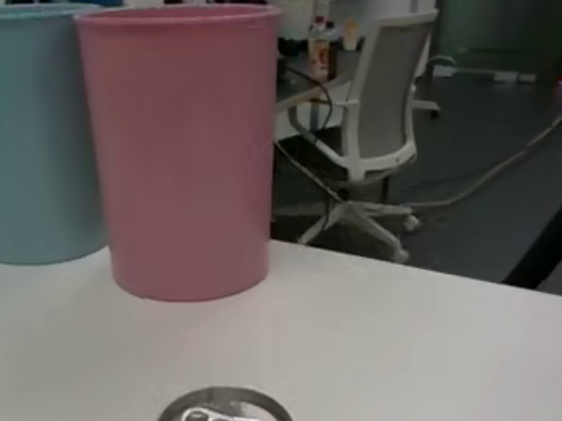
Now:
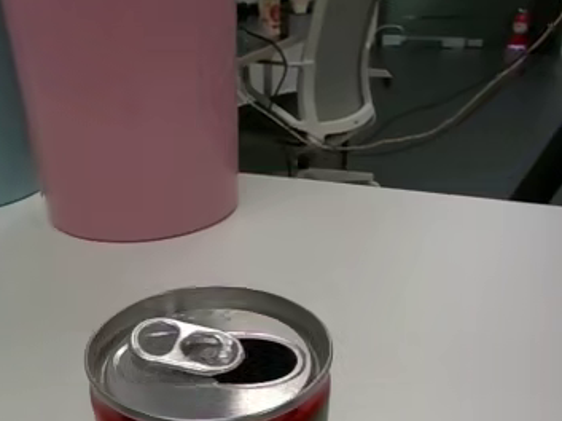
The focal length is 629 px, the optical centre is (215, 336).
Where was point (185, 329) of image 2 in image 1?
[212, 416]
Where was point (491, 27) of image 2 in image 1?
[544, 63]
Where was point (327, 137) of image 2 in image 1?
[367, 173]
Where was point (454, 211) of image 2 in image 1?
[447, 290]
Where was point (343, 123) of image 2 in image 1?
[384, 160]
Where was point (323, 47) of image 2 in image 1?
[369, 88]
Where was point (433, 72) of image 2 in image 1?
[482, 106]
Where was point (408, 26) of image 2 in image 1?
[460, 58]
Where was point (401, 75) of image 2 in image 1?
[450, 108]
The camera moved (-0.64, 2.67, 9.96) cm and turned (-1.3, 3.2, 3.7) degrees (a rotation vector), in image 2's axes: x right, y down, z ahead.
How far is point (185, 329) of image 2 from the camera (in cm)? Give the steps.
In image 1: (212, 416)
Lens distortion: small
With the camera's turn undone = (212, 416) rotated by (1.3, -3.2, -3.7) degrees = (182, 403)
Shift in y = 403 - 329 = 74 px
Pixels from centre = 403 - 336 = 67 px
Depth = (focal length * move down - pixels from centre * move ahead) / shift = (629 * 2.67 - 67 * 9.96) / 74 = (1679.43 - 667.32) / 74 = 1012.11 / 74 = 13.7 cm
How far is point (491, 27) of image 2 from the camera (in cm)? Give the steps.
In image 1: (544, 63)
Lens distortion: small
With the camera's turn undone = (544, 63) rotated by (1.3, -3.2, -3.7) degrees = (485, 34)
Shift in y = 34 - 27 = 7 px, too small to triangulate
Depth by eye ~ 586.9 cm
